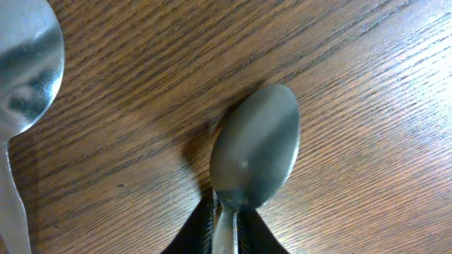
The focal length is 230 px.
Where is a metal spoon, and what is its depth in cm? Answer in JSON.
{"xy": [255, 152], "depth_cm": 7.9}
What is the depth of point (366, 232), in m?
0.109
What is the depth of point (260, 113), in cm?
7.8
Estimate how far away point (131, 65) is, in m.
0.075
